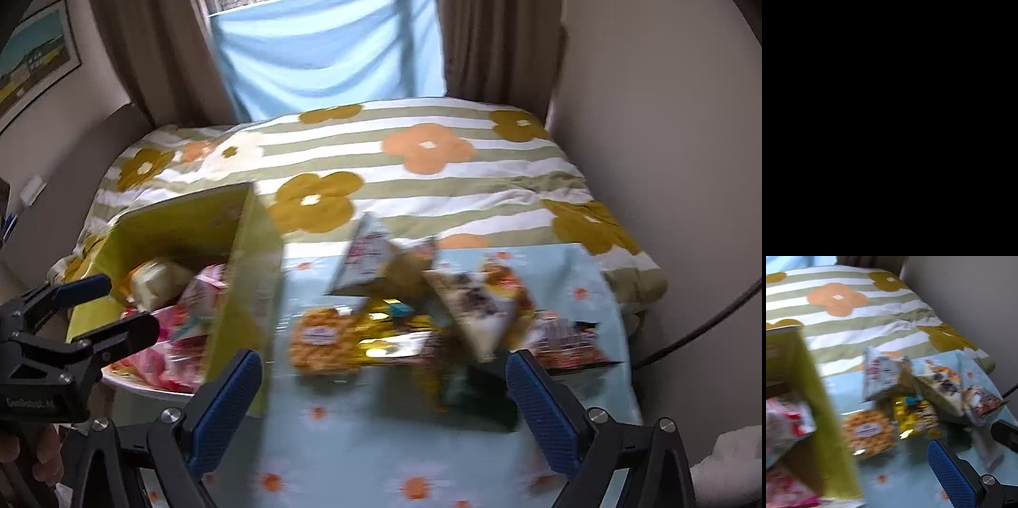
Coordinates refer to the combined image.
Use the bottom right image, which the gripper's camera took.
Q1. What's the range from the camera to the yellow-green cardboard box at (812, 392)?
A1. 23.8 centimetres.

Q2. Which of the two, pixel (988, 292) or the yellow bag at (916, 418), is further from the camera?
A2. Pixel (988, 292).

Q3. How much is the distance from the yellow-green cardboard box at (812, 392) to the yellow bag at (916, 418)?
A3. 18.2 centimetres.

